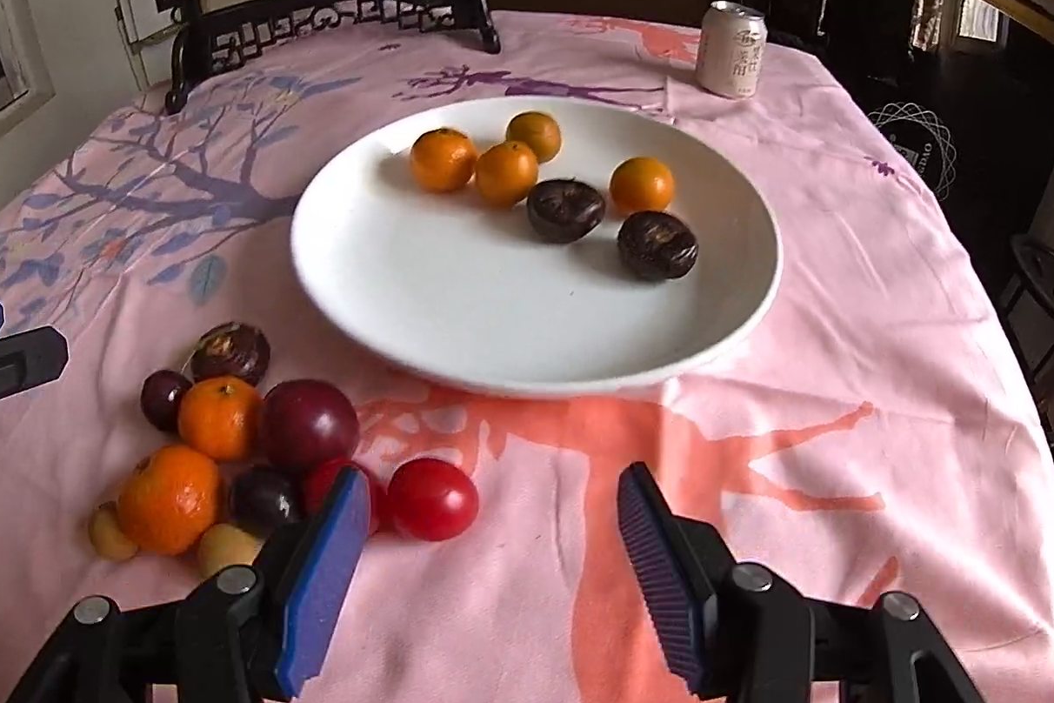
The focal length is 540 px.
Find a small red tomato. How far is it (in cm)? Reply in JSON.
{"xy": [434, 503], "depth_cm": 17.0}
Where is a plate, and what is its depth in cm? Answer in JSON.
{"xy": [443, 284], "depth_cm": 26.4}
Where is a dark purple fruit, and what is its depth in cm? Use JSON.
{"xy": [657, 244], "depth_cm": 24.9}
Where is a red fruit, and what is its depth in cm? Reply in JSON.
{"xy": [309, 425], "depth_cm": 18.3}
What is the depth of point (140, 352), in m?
0.245
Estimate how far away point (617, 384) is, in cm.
18.3
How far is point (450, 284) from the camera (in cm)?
26.3
